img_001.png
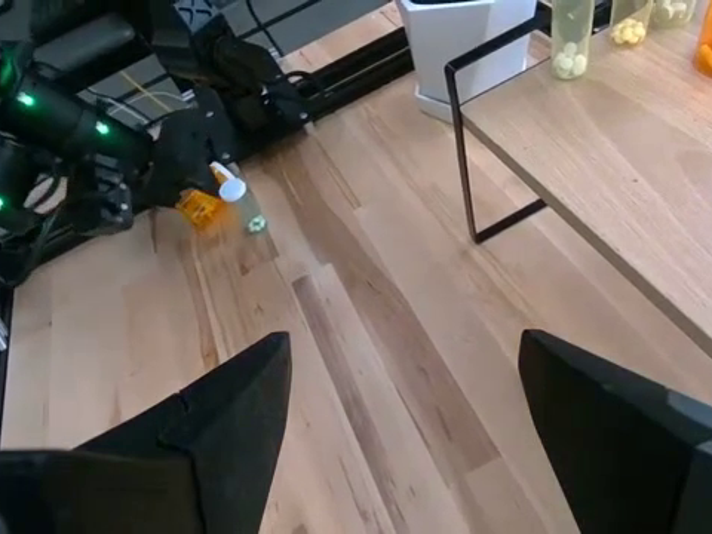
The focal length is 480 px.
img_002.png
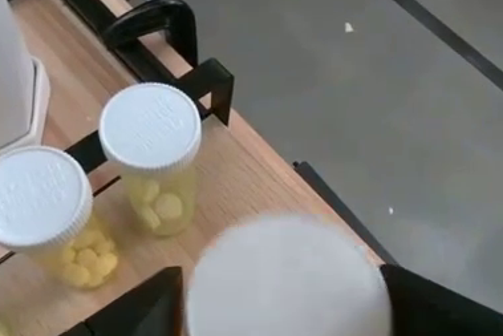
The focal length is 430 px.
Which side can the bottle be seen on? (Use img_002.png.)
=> left
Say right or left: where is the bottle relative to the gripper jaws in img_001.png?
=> right
